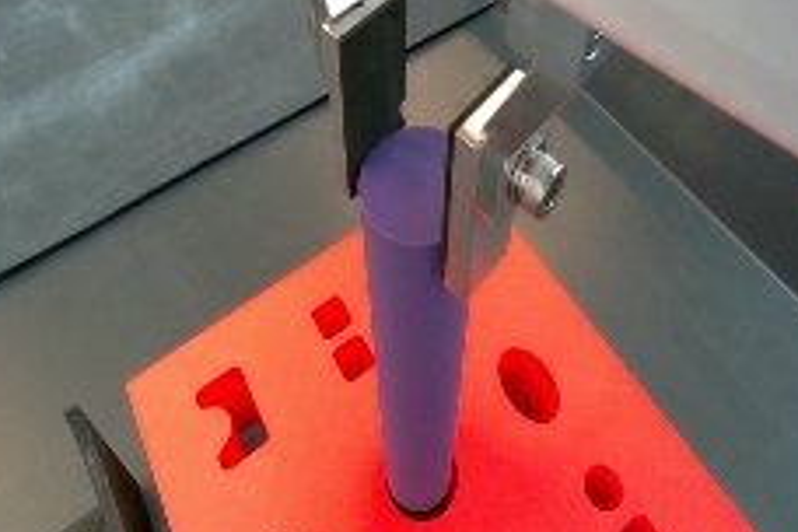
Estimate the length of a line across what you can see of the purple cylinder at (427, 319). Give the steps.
Actual size ~ 2.7 cm
Endpoints: (375, 325), (466, 316)
Apparent size = sqrt((466 - 375)**2 + (325 - 316)**2) = 91 px
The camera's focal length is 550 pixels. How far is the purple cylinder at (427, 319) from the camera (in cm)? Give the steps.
Distance from the camera = focal length * actual size / apparent size = 550 * 2.7 / 91 = 16.3 cm
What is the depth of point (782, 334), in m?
0.352
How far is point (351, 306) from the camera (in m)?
0.311
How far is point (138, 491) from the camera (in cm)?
30.6
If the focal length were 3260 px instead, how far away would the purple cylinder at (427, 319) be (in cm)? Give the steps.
Distance from the camera = focal length * actual size / apparent size = 3260 * 2.7 / 91 = 96.7 cm
